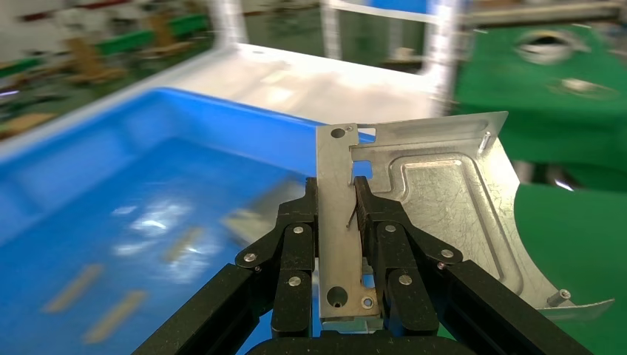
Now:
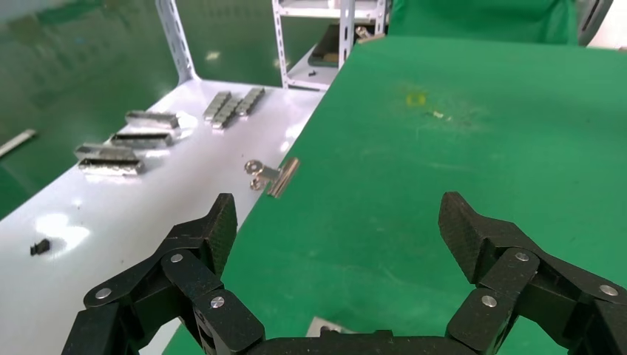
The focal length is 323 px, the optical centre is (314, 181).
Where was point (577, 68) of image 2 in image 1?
out of view
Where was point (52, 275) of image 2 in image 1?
out of view
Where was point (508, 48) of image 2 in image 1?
[590, 204]
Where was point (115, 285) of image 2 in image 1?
on the gripper
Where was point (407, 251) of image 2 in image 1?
out of view
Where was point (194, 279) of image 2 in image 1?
on the gripper
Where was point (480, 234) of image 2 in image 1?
on the gripper
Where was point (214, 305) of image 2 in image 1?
on the gripper
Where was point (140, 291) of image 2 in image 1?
on the gripper
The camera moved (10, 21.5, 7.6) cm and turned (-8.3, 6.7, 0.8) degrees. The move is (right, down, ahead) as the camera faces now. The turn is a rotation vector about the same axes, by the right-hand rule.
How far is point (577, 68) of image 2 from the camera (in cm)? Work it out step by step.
Match in image 1: out of view, so can't triangulate
Depth ≈ 59.4 cm
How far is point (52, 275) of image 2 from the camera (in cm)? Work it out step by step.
Match in image 1: out of view, so can't triangulate
Depth ≈ 44.6 cm
